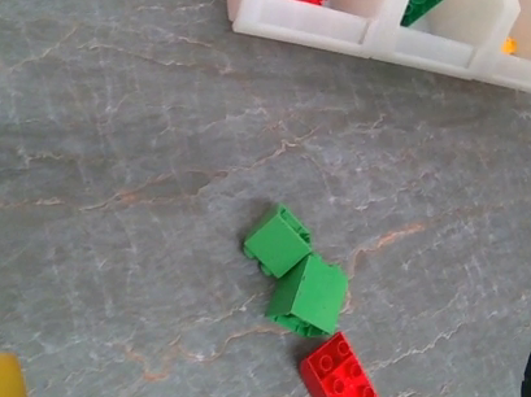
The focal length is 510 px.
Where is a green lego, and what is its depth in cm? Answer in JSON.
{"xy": [309, 297], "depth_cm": 30.3}
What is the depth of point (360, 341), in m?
0.348
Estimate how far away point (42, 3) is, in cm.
31.3
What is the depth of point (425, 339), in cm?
37.6
